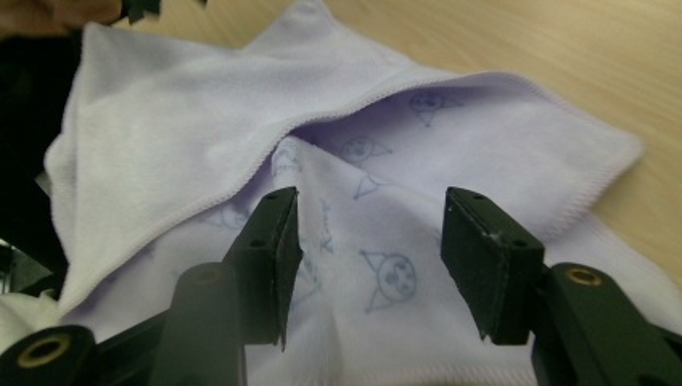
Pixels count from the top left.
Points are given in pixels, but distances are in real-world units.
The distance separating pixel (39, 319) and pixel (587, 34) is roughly 44 centimeters.
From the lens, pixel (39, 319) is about 27 centimeters away.
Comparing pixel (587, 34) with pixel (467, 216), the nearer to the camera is pixel (467, 216).
